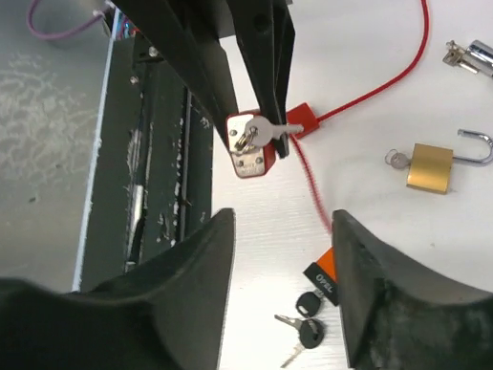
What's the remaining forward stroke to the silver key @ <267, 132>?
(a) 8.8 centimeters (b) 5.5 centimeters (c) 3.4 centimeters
(b)
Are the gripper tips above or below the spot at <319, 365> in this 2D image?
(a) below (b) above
(b)
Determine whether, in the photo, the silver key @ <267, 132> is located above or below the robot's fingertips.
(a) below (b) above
(b)
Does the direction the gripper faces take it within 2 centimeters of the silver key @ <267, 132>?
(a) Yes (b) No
(a)
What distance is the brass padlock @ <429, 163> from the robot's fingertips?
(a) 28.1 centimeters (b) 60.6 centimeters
(a)
